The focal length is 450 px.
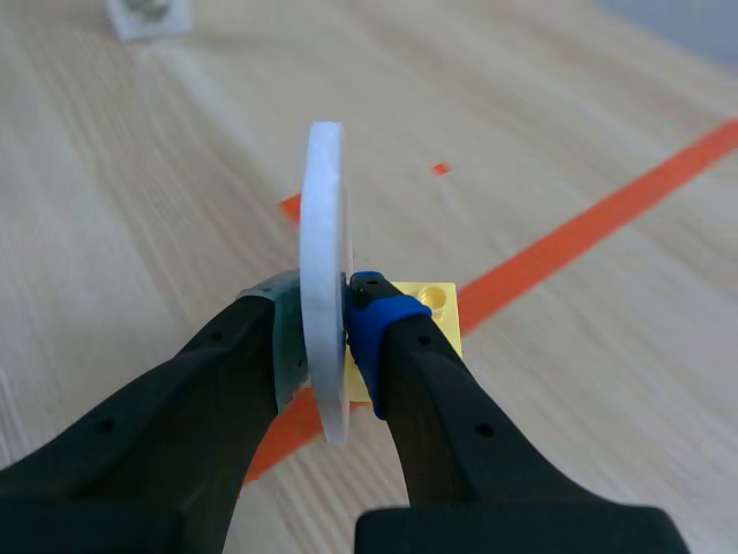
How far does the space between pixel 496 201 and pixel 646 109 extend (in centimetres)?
17.1

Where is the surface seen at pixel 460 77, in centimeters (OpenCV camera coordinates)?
(6.4, -15.0, 34.2)

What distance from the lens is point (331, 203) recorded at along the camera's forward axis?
9.2 centimetres

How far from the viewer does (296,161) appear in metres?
0.27

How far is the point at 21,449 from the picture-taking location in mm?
165

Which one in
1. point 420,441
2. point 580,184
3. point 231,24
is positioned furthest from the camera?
point 231,24

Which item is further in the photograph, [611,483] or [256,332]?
[611,483]

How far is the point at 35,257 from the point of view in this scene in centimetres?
21.8

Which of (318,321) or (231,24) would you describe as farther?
(231,24)

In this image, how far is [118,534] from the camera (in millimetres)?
47

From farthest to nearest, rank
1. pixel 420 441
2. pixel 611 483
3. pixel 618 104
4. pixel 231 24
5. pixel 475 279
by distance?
1. pixel 231 24
2. pixel 618 104
3. pixel 475 279
4. pixel 611 483
5. pixel 420 441

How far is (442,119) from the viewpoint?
30.7 cm

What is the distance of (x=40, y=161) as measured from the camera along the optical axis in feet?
0.85

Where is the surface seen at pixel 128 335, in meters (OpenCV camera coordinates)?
(-0.109, 0.027, 0.196)

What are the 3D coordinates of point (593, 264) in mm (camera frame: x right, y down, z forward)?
(115, -5, 238)

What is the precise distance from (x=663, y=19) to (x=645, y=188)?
30.3 cm

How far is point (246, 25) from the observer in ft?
1.21

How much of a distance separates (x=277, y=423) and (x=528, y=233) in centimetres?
16.3

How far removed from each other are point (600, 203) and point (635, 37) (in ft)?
0.80

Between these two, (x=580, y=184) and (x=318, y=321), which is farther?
(x=580, y=184)

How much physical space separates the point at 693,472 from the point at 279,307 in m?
0.18

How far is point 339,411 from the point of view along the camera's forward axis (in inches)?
4.27

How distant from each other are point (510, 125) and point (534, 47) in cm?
12.1
